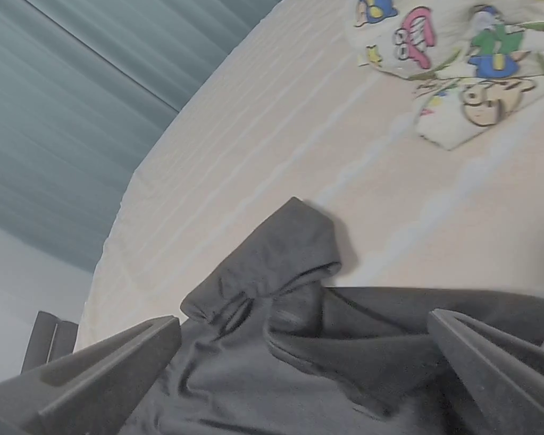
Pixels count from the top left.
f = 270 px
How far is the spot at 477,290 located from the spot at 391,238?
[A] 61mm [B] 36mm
[A]
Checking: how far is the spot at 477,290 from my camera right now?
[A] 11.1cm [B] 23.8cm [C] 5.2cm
[A]
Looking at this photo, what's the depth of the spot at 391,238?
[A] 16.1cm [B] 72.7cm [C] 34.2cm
[A]
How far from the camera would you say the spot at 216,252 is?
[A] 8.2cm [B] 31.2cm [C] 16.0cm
[B]
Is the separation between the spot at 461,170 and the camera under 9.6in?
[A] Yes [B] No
[A]
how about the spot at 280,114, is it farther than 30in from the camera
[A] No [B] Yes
[A]
